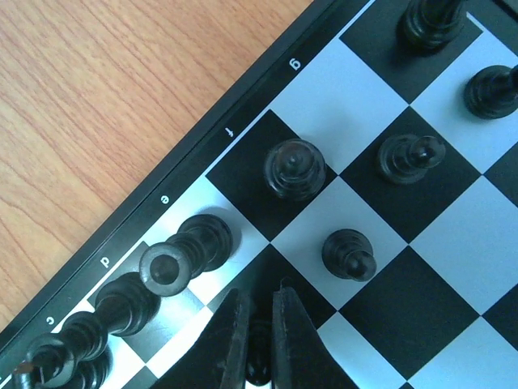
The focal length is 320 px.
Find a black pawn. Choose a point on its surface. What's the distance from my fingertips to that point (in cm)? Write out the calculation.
Where the fingertips would meet: pixel (262, 306), depth ≈ 9.5 cm
Black pawn: pixel (491, 91), depth ≈ 9.0 cm
Forward = object depth − fingertip depth = 9.0 − 9.5 = -0.5 cm
Right of the fingertips ≈ 6.6 cm
Down from the fingertips ≈ -6.3 cm
Total distance = √(forward² + right² + down²) = √((-0.5)² + 6.6² + (-6.3)²) = 9.1 cm
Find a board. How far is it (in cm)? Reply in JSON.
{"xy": [432, 323], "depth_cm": 10.1}
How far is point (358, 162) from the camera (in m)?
0.102
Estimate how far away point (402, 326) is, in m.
0.102
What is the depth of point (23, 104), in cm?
13.3
